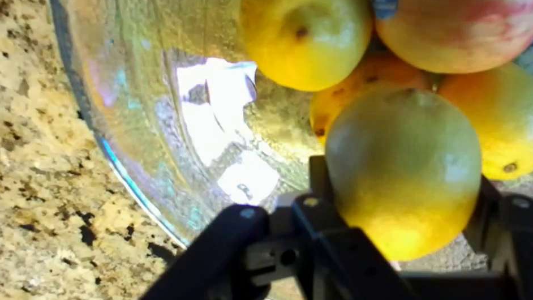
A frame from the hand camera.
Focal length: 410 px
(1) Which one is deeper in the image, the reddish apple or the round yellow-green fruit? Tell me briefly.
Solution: My answer is the reddish apple.
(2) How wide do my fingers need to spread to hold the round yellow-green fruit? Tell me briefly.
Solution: About 4.9 cm across.
